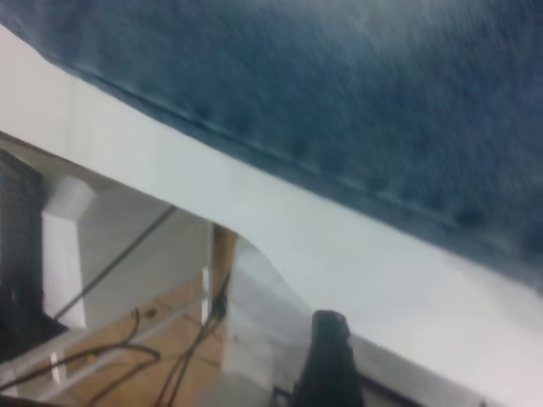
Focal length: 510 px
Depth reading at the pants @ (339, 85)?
20.6 cm

